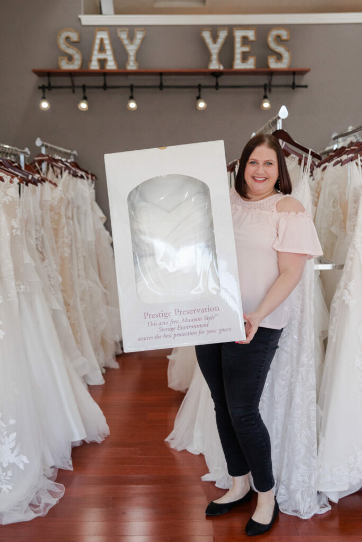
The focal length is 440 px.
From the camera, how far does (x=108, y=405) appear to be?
292 centimetres

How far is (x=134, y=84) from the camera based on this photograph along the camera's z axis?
4.53 m

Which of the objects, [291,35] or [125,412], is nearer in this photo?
[125,412]

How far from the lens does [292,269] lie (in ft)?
4.82

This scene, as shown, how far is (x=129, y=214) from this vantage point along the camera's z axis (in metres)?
1.33

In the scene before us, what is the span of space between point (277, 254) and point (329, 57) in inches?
151

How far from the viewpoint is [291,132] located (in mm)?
4555

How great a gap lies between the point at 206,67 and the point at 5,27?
2074mm

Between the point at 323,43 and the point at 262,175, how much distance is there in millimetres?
3705

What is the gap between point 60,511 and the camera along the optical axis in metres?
1.82

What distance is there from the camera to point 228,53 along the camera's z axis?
446cm

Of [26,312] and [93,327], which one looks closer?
[26,312]

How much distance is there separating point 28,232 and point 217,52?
3.06 m

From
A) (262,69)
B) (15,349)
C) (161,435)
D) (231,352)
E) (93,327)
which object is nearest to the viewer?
(231,352)

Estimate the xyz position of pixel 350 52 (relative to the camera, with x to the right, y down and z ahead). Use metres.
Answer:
(1.73, -2.24, 4.47)

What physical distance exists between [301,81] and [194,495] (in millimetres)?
4086

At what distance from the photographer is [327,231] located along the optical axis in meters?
2.28

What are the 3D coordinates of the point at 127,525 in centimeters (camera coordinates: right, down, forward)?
(-21, 101, 174)

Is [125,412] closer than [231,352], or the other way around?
[231,352]

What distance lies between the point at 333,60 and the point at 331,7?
0.89 m

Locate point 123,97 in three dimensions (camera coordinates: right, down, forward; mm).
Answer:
(-601, -1806, 4551)

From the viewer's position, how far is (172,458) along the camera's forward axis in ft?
7.37

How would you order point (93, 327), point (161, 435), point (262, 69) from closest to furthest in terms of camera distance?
point (161, 435)
point (93, 327)
point (262, 69)
